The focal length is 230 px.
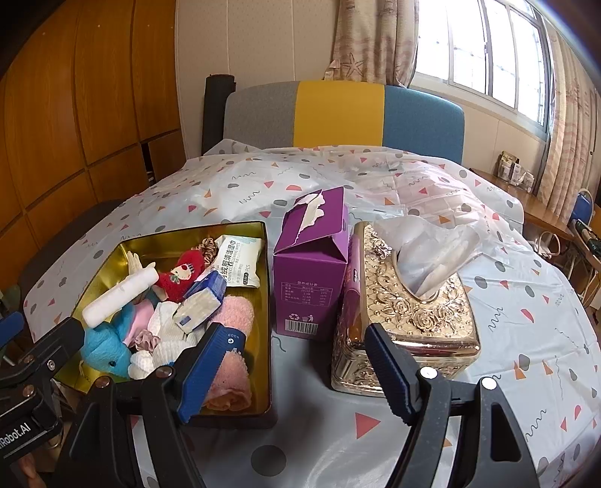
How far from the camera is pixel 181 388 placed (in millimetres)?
61

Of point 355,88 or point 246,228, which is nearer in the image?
point 246,228

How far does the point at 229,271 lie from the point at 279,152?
0.744m

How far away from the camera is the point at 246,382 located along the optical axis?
0.587ft

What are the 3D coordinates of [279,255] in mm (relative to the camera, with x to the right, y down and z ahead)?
(-12, -5, 181)

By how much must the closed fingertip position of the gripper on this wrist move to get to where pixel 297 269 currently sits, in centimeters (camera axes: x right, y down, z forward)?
(0.1, -3.1, 5.7)

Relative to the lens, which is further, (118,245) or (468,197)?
(468,197)

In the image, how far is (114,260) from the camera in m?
0.312

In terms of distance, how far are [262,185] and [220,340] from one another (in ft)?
1.696

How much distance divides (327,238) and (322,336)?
0.113 meters

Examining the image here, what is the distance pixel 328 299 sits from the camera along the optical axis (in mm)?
205

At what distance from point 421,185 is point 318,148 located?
50.6 centimetres

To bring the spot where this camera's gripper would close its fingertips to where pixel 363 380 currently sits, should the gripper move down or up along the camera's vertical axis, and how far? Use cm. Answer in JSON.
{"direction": "down", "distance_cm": 6.3}

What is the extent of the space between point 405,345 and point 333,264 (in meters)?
0.082

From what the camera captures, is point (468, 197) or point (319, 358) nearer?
point (319, 358)

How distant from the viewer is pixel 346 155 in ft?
2.652

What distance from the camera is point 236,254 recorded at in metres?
0.308

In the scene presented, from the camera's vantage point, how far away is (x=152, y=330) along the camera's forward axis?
0.218 metres

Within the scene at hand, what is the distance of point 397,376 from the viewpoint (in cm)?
7.1

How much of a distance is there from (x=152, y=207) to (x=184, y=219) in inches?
5.92

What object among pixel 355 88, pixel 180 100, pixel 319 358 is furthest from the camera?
pixel 180 100

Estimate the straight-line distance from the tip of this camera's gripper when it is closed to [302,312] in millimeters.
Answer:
92

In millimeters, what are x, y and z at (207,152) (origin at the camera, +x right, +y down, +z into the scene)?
(-446, -559, 1020)

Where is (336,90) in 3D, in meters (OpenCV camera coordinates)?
(0.178, -0.734, 0.770)

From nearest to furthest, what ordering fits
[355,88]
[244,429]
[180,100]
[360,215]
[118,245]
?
[244,429] < [118,245] < [360,215] < [355,88] < [180,100]

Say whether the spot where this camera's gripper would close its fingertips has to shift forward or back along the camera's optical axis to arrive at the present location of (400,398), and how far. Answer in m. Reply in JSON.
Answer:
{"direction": "back", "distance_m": 0.065}

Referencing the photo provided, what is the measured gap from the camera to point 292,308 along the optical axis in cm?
21.8
